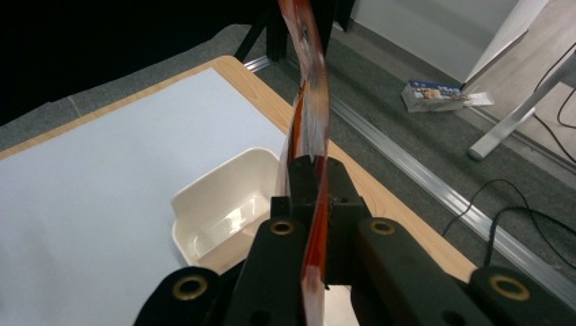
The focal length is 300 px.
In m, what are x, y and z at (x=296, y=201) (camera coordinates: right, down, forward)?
(0.003, 0.011, 0.082)

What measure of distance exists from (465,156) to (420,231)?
1105 millimetres

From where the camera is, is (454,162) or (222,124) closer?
(222,124)

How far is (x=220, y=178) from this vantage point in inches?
13.49

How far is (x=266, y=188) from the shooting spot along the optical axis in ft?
1.31

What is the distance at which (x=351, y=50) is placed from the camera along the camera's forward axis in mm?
1716

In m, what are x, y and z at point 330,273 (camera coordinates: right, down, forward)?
(0.012, 0.030, 0.079)

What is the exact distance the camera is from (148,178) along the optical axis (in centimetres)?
42.2

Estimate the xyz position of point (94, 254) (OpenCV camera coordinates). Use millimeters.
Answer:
(-237, 113, 359)

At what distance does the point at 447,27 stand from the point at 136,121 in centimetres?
147.1

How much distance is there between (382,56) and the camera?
1.70 m

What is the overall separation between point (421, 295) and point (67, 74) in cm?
134.1

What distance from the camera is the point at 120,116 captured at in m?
0.48

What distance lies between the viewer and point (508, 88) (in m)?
1.59

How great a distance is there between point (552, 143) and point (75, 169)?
1.84 metres

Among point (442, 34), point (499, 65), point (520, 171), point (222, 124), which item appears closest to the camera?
point (222, 124)

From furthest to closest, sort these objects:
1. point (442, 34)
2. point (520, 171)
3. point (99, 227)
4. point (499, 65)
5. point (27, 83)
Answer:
point (499, 65) > point (442, 34) > point (520, 171) > point (27, 83) > point (99, 227)

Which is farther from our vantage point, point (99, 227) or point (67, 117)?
point (67, 117)

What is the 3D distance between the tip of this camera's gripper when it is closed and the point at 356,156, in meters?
1.22

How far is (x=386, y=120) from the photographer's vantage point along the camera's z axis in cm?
142.7

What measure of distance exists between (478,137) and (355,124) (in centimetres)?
59.4

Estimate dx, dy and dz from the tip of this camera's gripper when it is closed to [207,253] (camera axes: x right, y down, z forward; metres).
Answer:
(-0.092, 0.087, 0.192)

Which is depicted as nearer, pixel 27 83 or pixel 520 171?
pixel 27 83

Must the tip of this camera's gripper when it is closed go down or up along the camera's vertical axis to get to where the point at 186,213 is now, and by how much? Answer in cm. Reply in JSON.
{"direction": "down", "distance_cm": 5.2}

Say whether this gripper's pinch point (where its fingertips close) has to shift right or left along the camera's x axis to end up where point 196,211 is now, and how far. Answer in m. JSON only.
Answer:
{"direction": "left", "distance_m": 0.116}

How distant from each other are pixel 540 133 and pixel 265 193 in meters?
1.62

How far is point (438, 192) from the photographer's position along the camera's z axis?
1218mm
